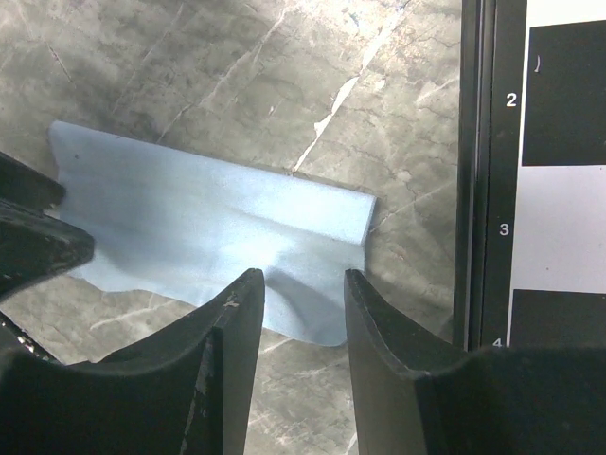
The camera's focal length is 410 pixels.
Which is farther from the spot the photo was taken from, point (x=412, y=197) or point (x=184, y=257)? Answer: Point (x=184, y=257).
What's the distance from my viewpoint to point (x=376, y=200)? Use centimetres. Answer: 14.4 cm.
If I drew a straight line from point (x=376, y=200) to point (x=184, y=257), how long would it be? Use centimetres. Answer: 8.3 cm.
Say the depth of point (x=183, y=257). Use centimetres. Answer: 17.2 cm.
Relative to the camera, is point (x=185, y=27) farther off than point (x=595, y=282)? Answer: Yes.
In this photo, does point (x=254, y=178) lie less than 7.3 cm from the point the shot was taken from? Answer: No.
